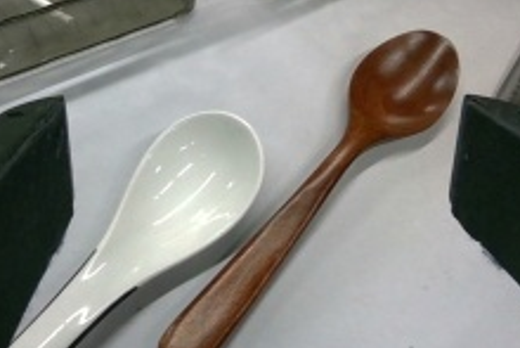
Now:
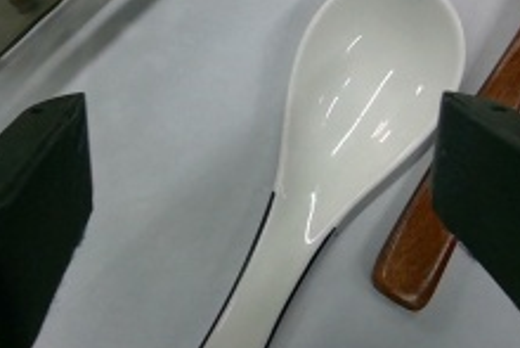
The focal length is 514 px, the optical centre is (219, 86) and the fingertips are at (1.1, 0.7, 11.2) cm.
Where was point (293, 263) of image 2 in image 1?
[93, 307]
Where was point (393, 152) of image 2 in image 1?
[204, 234]
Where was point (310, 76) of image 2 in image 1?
[155, 166]
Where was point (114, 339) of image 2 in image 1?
out of view
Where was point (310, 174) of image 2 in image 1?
[132, 237]
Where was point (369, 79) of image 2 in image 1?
[198, 175]
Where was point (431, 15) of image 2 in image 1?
[247, 140]
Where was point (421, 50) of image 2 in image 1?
[238, 163]
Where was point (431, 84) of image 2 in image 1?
[240, 183]
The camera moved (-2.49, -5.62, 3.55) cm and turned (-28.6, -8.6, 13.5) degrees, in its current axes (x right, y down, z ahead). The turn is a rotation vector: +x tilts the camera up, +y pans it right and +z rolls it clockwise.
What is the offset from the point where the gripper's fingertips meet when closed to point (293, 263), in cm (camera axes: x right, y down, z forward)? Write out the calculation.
In image 1: (93, 307)
Lens distortion: small
With the camera's turn undone = (93, 307) rotated by (28.6, 8.6, -13.5) degrees = (201, 50)
Shift in y = 50 - 263 = -213 px
Pixels from centre = 50 - 86 = -36 px
Depth = (focal length × move down - pixels from centre × move ahead) / shift = (514 × (-5.62) - (-36) × 3.55) / (-213) = (-2888.68 - (-127.8)) / (-213) = -2760.88 / (-213) = 13.0 cm
Right of the camera = (x - centre x) × depth / focal length = (293 - 219) × 13.0 / 514 = 1.9 cm
Down from the camera = (y - centre y) × depth / focal length = (263 - 86) × 13.0 / 514 = 4.5 cm
Offset = (right, down, depth) - fingertips = (1.9, 4.5, 13.0) - (1.1, 0.7, 11.2) = (0.8, 3.8, 1.8) cm
Would the fingertips close on that exact spot? no
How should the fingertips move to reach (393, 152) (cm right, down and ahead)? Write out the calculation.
In image 1: (204, 234)
Lens distortion: small
With the camera's turn undone = (204, 234) rotated by (28.6, 8.6, -13.5) degrees = (286, -36)
Shift in y = -36 - 152 = -188 px
Pixels from centre = -36 - 86 = -122 px
Depth = (focal length × move down - pixels from centre × move ahead) / shift = (514 × (-5.62) - (-122) × 3.55) / (-188) = (-2888.68 - (-433.1)) / (-188) = -2455.58 / (-188) = 13.1 cm
Right of the camera = (x - centre x) × depth / focal length = (393 - 219) × 13.1 / 514 = 4.4 cm
Down from the camera = (y - centre y) × depth / focal length = (152 - 86) × 13.1 / 514 = 1.7 cm
Offset = (right, down, depth) - fingertips = (4.4, 1.7, 13.1) - (1.1, 0.7, 11.2) = (3.3, 1.0, 1.9) cm
Would the fingertips close on that exact spot? maybe
